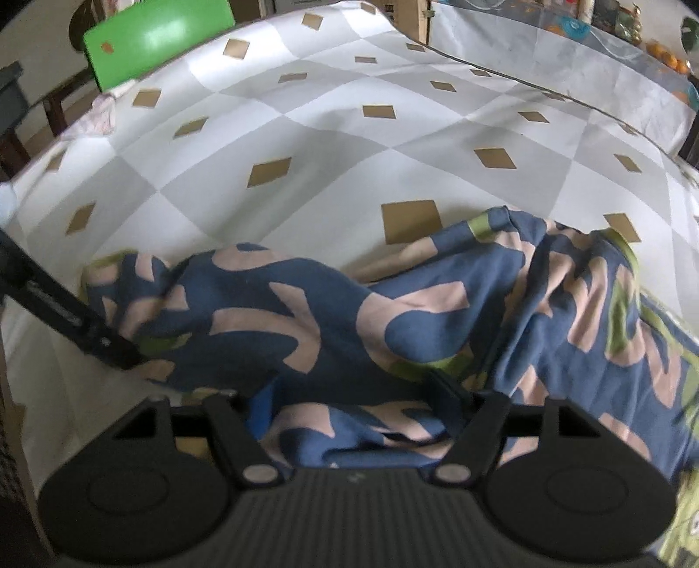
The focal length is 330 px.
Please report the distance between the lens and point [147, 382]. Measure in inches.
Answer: Roughly 6.9 inches from the viewpoint.
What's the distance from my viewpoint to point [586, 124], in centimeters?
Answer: Maybe 39.5 centimeters.
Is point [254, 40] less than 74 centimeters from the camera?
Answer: yes
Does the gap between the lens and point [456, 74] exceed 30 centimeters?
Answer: yes
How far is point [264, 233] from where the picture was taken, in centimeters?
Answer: The depth is 24.3 centimeters.
